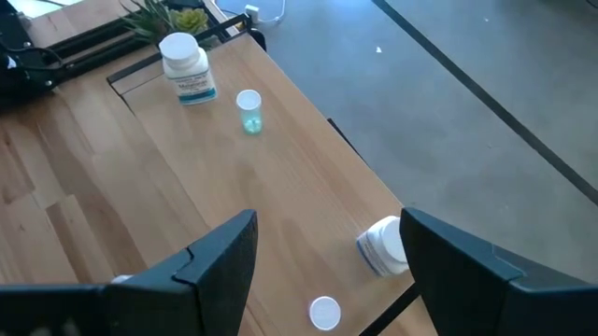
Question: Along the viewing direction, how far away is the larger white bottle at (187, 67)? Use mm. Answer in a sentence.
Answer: The larger white bottle at (187, 67) lies at roughly 333 mm from the camera.

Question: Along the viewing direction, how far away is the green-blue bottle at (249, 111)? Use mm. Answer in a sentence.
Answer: The green-blue bottle at (249, 111) lies at roughly 331 mm from the camera.

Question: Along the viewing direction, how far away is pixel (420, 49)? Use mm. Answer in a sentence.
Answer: Pixel (420, 49) lies at roughly 1800 mm from the camera.

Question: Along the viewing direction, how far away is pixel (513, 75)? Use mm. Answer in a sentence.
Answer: Pixel (513, 75) lies at roughly 1770 mm from the camera.

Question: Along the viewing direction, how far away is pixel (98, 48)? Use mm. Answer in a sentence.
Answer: Pixel (98, 48) lies at roughly 589 mm from the camera.

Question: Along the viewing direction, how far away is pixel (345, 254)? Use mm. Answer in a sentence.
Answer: Pixel (345, 254) lies at roughly 336 mm from the camera.

